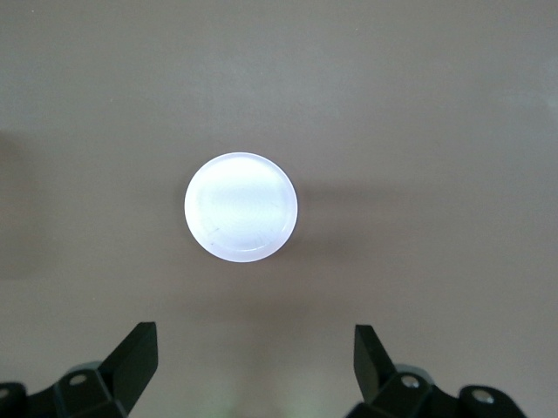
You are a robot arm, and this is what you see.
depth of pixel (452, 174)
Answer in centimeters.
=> 57 centimeters
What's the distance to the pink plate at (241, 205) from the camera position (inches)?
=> 22 inches
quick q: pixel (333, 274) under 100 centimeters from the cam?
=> yes
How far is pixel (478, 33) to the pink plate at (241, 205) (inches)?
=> 18 inches
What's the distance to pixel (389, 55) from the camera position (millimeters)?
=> 523 millimeters
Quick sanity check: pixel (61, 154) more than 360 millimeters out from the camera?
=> yes
